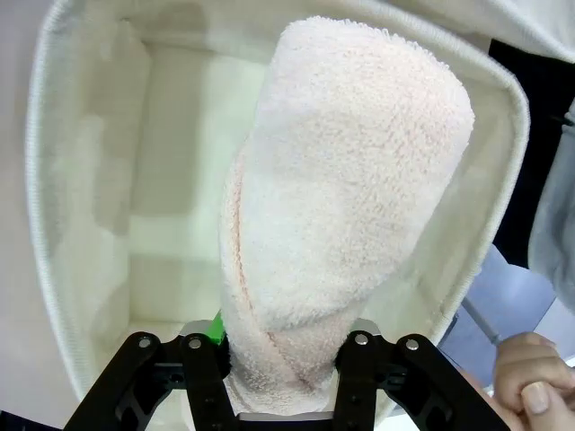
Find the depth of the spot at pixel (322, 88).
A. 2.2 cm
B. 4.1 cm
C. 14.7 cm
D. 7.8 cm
D
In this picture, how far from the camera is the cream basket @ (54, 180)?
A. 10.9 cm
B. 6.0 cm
A
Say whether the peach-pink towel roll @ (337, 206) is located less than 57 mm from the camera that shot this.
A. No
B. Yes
A
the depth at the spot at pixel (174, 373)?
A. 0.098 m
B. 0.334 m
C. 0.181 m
A
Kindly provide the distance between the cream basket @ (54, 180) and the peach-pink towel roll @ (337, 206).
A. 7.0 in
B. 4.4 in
B
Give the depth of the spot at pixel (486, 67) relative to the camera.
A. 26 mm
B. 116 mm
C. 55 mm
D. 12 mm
B
